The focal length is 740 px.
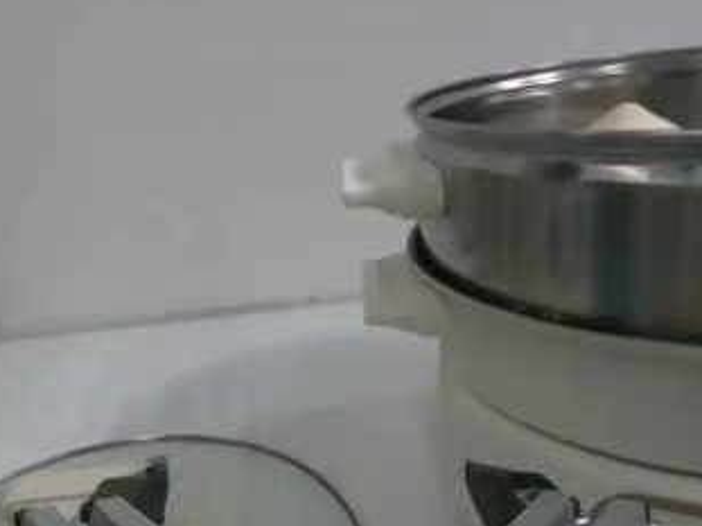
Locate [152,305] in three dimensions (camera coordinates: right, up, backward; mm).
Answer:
(-196, -42, -715)

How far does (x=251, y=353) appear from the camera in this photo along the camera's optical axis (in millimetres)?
630

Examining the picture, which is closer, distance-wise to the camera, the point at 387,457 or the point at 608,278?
the point at 608,278

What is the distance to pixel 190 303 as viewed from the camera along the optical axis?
717mm

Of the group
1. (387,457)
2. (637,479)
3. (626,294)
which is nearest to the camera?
(626,294)

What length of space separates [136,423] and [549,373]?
1.110 ft

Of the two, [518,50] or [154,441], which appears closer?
[154,441]

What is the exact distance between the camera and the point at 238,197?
0.690 metres

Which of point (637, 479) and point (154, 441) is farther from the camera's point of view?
point (154, 441)

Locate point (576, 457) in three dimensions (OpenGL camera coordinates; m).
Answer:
(0.093, -0.081, -0.313)

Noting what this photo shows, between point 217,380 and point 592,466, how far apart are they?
1.143ft

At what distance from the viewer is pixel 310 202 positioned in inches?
27.42

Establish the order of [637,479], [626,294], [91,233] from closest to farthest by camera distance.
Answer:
[626,294] → [637,479] → [91,233]

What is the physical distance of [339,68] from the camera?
2.167 feet

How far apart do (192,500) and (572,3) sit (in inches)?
20.06

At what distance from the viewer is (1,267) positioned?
68.8cm

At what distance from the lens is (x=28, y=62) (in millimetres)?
636

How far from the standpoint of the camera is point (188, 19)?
637 millimetres

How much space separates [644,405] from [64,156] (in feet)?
1.808

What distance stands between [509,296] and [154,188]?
45.1 cm

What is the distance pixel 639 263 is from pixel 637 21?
18.66 inches

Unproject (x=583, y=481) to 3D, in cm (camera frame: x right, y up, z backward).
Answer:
(9.5, -9.1, -31.1)

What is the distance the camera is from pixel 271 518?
41.7 cm
